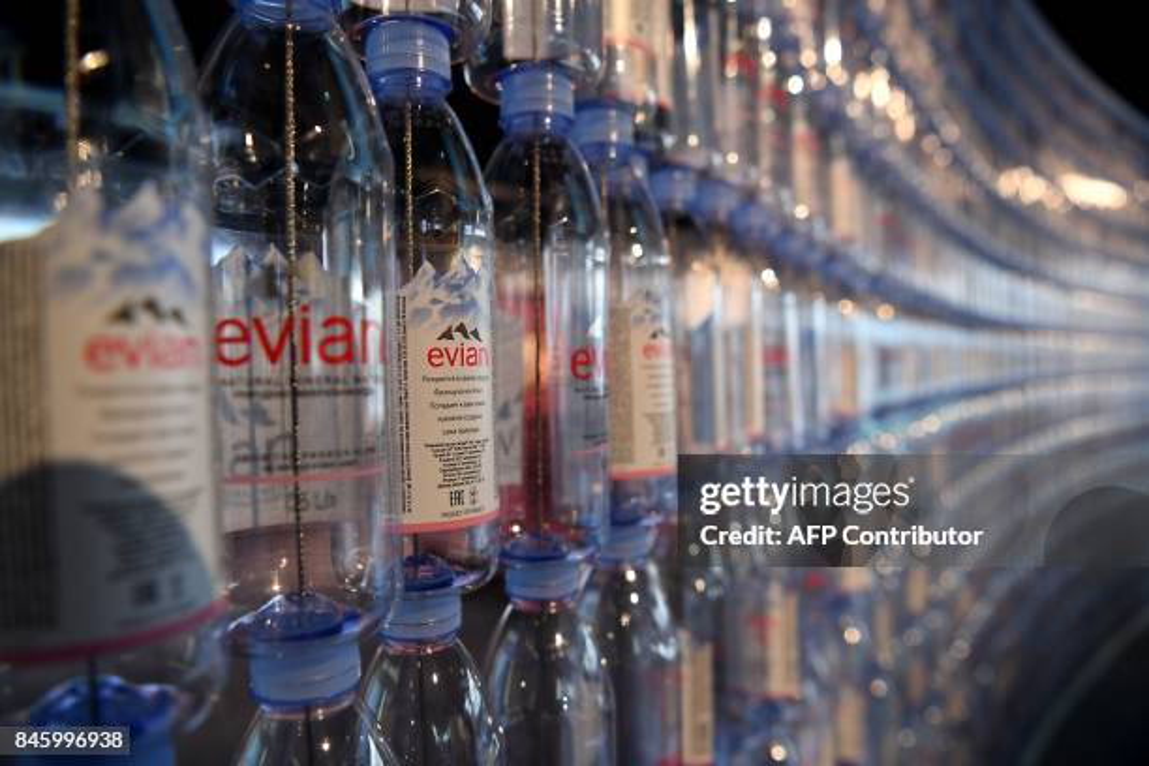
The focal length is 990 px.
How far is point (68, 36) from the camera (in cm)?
25.3
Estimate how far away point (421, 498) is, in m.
0.348
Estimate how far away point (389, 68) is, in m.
0.349
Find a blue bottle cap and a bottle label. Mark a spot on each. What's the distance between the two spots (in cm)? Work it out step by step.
Blue bottle cap: at (303, 652), depth ≈ 30.7 cm
Bottle label: at (301, 406), depth ≈ 31.0 cm
Gap in the image plane ≈ 7.6 cm
Depth gap = 31.0 − 30.7 = 0.3 cm
Total distance = √(gap in the image plane² + depth gap²) = √(7.6² + 0.3²) = 7.6 cm
